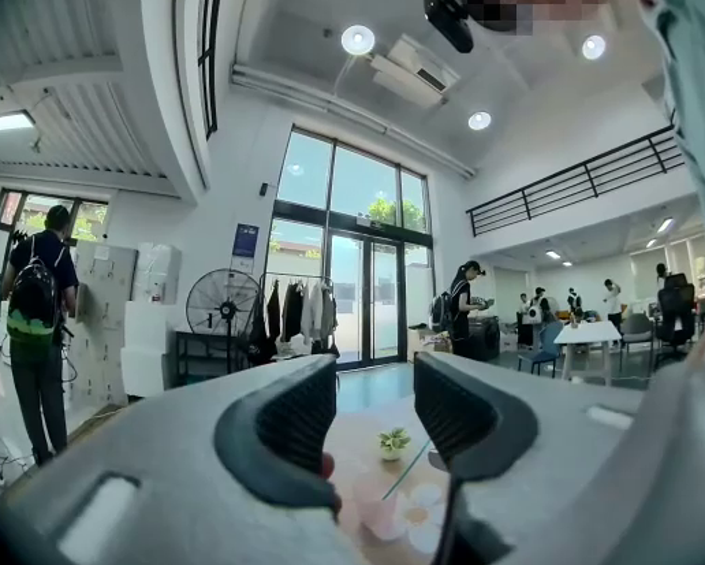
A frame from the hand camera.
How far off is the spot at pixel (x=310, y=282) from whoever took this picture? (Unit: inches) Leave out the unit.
121.7
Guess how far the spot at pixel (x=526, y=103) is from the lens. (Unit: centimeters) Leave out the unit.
286.7
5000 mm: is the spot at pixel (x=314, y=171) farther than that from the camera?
no
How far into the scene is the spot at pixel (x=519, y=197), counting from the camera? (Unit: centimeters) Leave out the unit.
356.0
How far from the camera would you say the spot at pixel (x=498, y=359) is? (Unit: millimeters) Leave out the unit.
3498
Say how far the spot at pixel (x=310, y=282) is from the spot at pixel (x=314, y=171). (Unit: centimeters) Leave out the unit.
208.5
